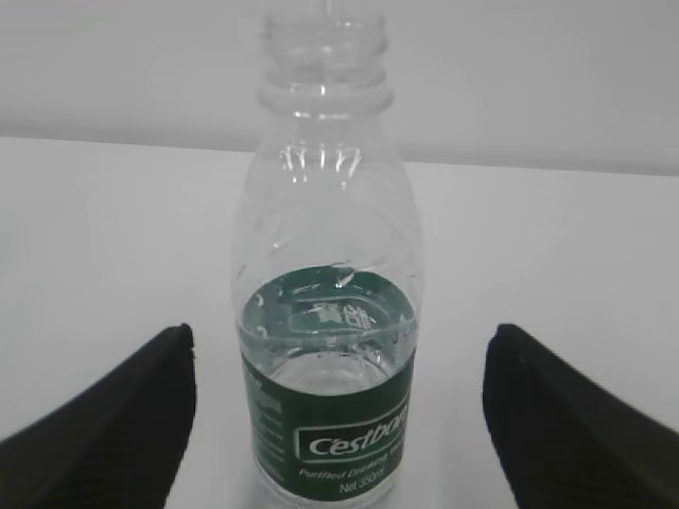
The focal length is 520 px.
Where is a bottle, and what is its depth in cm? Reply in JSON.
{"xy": [316, 320], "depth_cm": 15.2}
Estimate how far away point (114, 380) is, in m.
0.093
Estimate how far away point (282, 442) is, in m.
0.169
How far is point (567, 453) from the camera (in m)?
0.084
